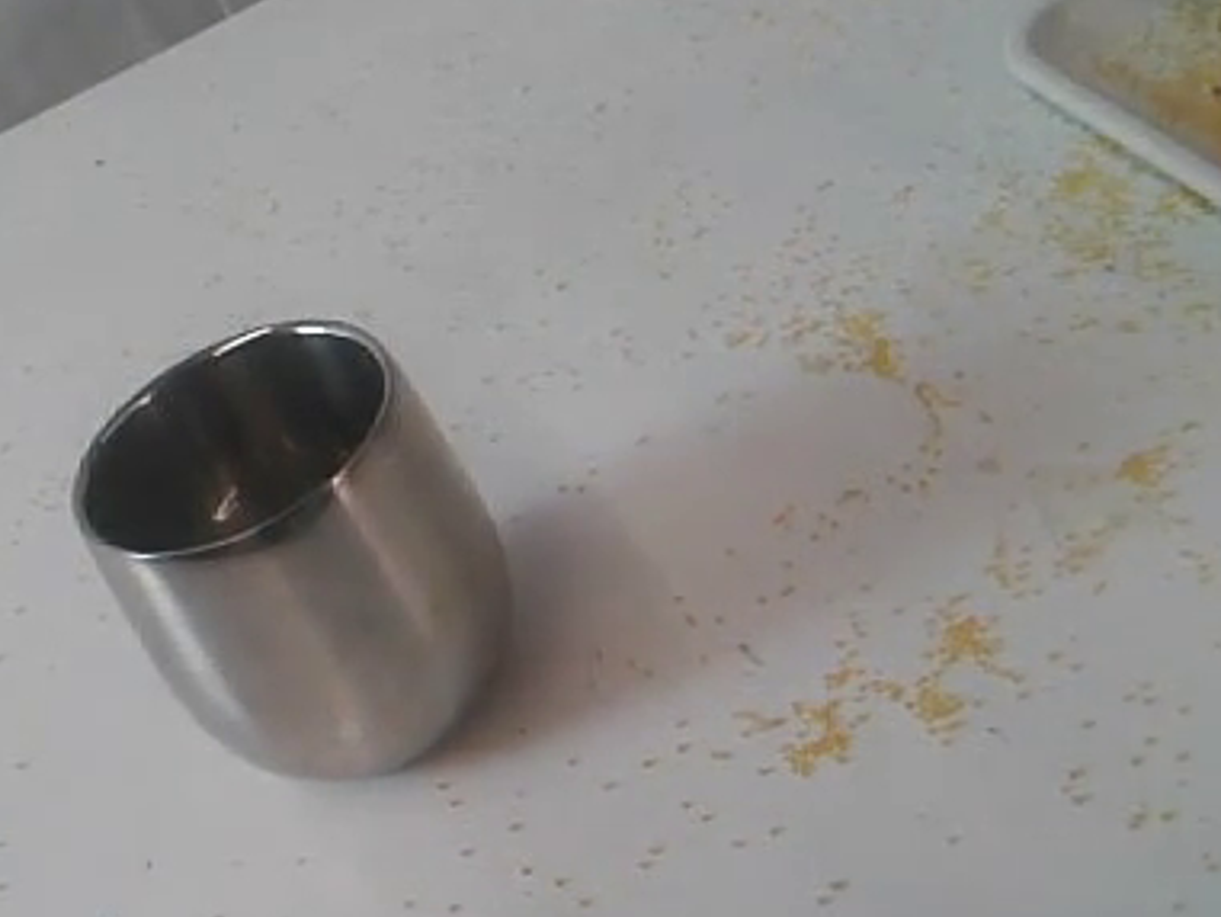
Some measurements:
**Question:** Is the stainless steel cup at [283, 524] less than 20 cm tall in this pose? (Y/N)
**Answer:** Y.

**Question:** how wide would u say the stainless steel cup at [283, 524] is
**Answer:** 6.9 cm.

